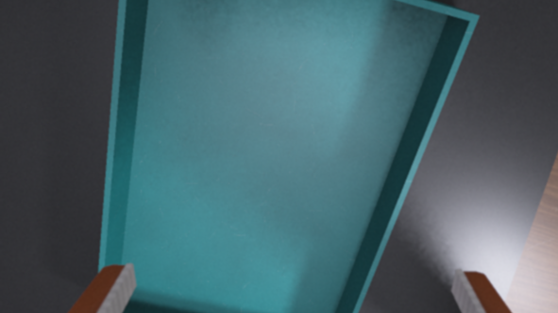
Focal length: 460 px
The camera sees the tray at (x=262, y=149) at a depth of 10.5 in.
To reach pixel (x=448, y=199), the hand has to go right.
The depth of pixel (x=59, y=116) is 10.3 in.
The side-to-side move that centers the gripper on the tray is 0.8 in left.
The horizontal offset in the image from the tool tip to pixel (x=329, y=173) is 0.8 in right.
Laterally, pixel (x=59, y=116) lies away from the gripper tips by 5.4 in left.
